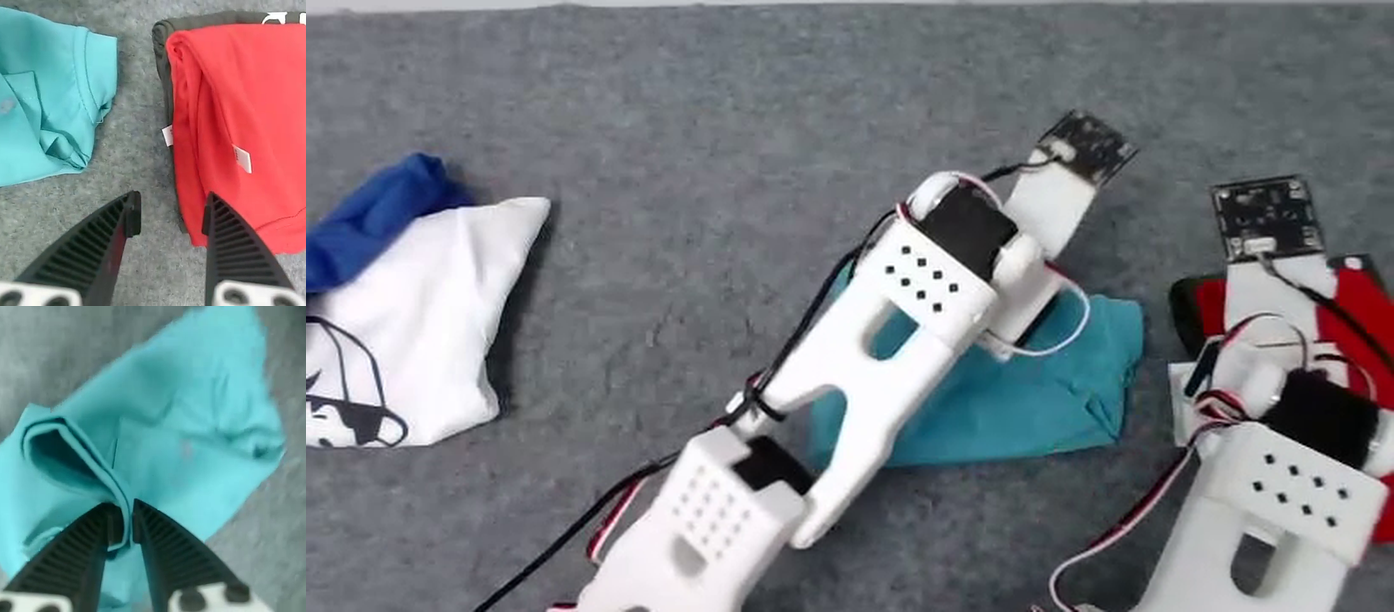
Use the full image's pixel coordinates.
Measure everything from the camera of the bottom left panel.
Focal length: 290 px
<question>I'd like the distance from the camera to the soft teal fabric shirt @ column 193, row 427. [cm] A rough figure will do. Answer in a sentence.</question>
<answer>That's 17 centimetres.</answer>
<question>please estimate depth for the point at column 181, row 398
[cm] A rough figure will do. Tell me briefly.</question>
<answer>About 17 centimetres.</answer>
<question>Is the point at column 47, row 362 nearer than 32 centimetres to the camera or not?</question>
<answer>Yes</answer>
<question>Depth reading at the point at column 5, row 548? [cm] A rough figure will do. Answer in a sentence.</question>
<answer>It's roughly 17 centimetres from the lens.</answer>
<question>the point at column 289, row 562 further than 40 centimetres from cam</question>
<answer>No</answer>
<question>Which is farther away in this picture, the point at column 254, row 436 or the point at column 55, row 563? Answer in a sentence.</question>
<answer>I think the point at column 254, row 436.</answer>
